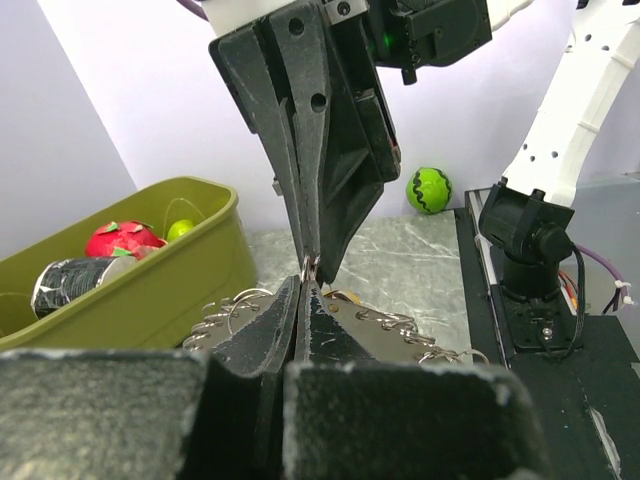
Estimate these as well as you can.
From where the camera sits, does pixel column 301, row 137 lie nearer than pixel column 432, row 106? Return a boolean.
True
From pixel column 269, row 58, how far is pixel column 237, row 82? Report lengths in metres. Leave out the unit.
0.02
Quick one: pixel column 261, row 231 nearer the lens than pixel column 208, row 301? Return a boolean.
False
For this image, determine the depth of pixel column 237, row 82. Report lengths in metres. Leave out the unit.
0.18
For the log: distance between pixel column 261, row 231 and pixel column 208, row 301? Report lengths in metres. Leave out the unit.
0.28
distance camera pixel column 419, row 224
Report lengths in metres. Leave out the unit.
0.71
